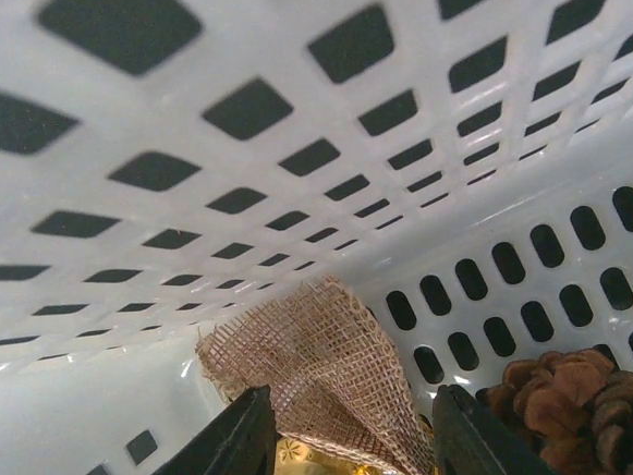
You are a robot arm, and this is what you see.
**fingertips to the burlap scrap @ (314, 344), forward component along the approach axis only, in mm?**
12mm.

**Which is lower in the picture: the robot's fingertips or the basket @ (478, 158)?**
The robot's fingertips.

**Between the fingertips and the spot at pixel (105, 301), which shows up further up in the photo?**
The spot at pixel (105, 301).

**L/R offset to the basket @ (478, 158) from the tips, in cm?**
Right by 2.1cm.

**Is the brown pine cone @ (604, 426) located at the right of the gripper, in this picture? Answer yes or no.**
Yes.

